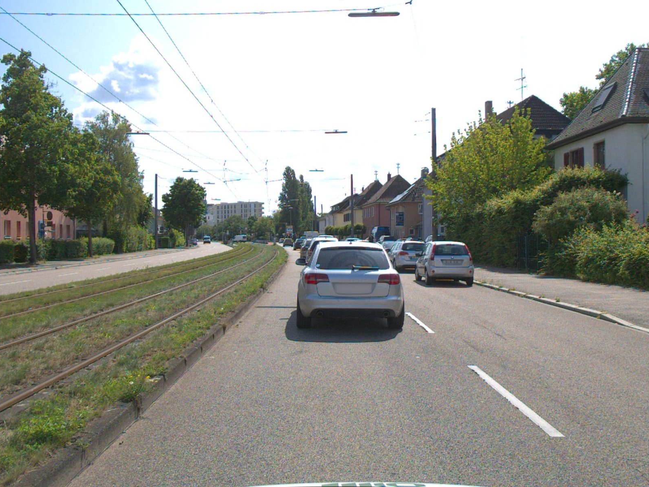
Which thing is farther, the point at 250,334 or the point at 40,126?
the point at 40,126

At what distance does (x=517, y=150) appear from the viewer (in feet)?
129

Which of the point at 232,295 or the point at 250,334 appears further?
the point at 232,295

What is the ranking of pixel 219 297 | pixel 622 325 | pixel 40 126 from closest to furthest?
pixel 622 325 → pixel 219 297 → pixel 40 126

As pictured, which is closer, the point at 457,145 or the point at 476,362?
the point at 476,362

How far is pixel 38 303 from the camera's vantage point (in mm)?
14445

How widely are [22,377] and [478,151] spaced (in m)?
41.0

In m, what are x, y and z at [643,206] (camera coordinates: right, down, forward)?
(15.47, -1.72, 31.45)

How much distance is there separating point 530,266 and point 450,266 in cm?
1080

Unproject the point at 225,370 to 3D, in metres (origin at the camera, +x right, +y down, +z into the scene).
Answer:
(-1.15, 1.42, 7.68)

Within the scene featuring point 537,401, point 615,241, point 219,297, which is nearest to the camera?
point 537,401

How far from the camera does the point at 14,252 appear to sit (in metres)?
45.2

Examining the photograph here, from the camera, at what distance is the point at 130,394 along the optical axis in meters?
5.69

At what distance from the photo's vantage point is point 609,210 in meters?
26.0

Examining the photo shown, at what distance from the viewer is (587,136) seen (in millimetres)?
35585

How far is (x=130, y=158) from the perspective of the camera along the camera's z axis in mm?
74692

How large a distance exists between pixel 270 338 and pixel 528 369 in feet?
13.4

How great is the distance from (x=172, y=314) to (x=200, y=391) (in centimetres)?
572

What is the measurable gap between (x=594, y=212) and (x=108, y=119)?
202 ft

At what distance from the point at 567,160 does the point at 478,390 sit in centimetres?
3470

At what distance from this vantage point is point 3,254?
4339 cm

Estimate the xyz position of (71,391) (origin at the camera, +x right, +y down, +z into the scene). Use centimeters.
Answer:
(-226, 126, 593)

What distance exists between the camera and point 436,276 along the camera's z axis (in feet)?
75.1
